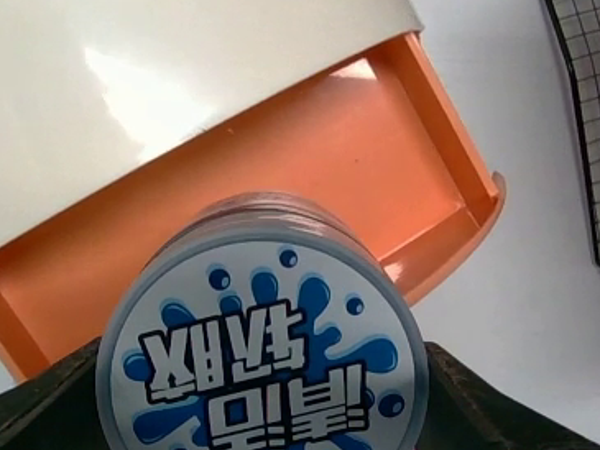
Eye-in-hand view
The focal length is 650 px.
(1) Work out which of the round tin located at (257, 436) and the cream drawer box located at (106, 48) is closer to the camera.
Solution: The round tin.
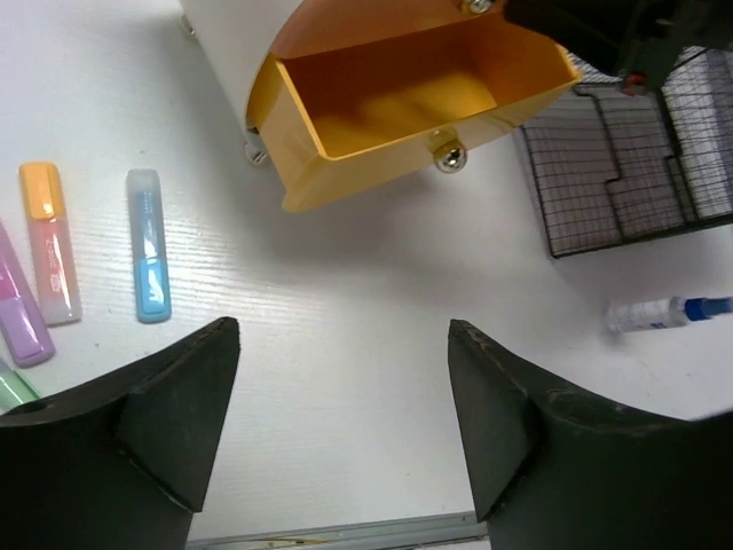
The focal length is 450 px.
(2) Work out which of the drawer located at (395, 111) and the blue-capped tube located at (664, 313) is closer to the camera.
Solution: The drawer.
